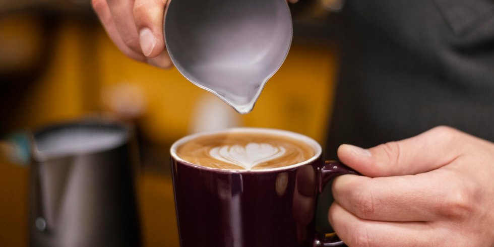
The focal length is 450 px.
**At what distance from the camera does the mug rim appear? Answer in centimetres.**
Seen from the camera, the mug rim lies at a depth of 27.4 cm.

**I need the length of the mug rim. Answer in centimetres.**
End to end, the mug rim spans about 8.5 cm.

